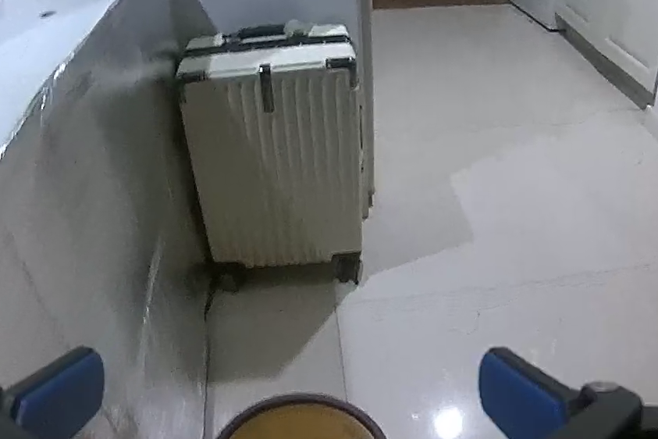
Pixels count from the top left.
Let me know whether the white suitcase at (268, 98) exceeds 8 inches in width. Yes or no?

yes

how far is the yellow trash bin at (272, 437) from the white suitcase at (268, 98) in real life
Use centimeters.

60.0 centimeters

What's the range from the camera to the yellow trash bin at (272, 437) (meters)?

0.821 meters

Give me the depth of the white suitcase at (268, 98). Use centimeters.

107.1 centimeters

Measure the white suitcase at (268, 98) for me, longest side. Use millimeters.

521 millimeters

